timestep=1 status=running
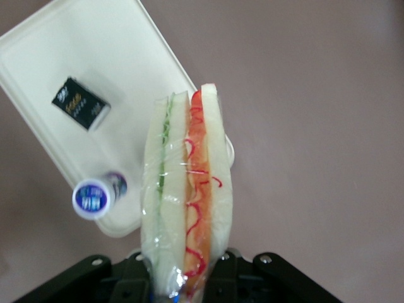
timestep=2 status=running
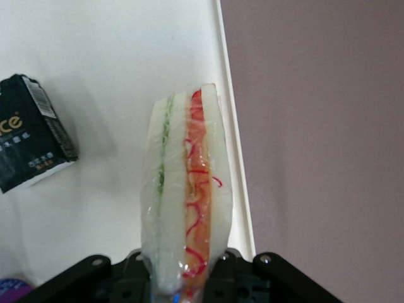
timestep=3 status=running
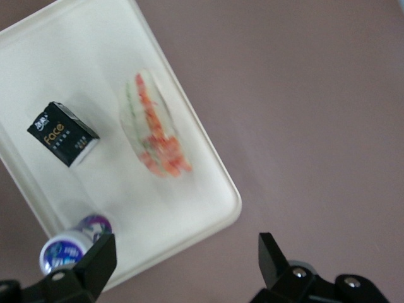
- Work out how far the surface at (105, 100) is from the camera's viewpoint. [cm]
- 33.9 cm
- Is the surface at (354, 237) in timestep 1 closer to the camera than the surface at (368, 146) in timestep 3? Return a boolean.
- false
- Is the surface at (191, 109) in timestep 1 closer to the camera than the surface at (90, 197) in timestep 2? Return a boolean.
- true
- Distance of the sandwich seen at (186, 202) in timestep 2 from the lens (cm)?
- 11.5 cm
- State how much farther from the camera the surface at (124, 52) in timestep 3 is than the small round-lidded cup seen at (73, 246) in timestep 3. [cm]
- 6.8 cm
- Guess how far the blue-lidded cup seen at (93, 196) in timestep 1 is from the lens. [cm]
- 33.6 cm
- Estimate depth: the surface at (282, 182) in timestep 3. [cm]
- 35.5 cm
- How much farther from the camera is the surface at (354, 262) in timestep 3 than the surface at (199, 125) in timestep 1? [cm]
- 22.9 cm
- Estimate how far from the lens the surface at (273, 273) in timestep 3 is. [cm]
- 10.8 cm
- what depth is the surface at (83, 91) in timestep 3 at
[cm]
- 33.7 cm
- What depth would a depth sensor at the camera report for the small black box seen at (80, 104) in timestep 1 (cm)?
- 37.5 cm
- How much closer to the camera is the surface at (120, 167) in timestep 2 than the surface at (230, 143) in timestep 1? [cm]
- 20.6 cm
